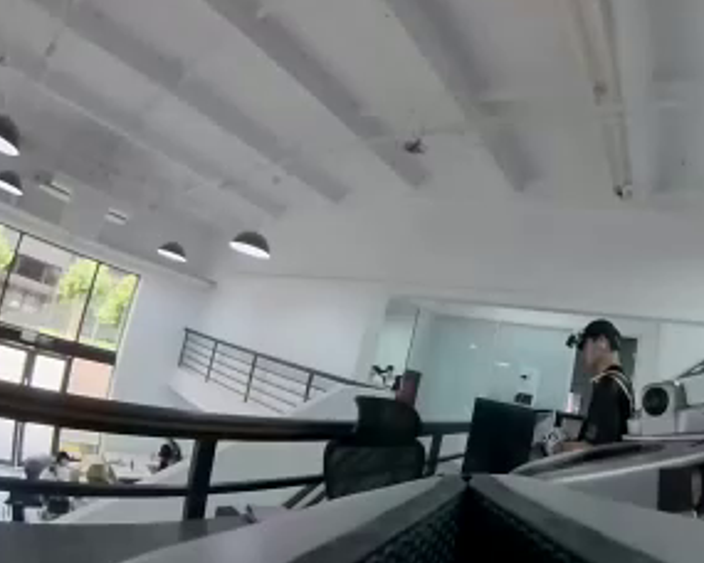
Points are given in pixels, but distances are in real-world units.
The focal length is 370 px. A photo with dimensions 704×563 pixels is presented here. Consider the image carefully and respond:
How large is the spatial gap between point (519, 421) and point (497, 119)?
98.47 inches

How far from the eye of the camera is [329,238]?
18.324 ft

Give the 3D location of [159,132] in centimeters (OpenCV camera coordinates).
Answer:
(-256.6, -189.2, 475.1)

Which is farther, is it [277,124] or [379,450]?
[277,124]

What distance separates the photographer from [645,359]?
8.913ft

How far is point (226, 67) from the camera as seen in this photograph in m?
3.55

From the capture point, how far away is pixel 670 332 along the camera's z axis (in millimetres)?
2554

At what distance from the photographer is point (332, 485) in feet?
3.80

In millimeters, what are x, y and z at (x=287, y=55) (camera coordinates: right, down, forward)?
(-651, -1969, 3140)

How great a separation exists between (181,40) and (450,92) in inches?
104.17

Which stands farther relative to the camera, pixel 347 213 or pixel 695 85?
pixel 347 213

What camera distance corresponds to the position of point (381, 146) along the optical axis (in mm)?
4006

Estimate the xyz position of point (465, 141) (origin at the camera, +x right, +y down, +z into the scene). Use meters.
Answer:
(1.079, -1.422, 3.506)

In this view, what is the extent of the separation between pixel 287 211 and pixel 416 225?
2349 millimetres

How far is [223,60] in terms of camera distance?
3.46 meters

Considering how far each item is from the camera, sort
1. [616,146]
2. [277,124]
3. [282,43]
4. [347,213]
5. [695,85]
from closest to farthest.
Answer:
[695,85]
[616,146]
[282,43]
[277,124]
[347,213]

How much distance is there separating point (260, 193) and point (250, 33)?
290.6 cm

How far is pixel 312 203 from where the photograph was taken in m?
5.58

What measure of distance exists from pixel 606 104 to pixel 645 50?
491 mm

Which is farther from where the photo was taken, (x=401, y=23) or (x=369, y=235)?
(x=369, y=235)

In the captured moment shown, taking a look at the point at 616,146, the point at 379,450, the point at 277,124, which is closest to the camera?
the point at 379,450

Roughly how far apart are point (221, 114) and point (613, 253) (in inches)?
176.08

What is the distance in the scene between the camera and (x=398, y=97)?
3.28 m
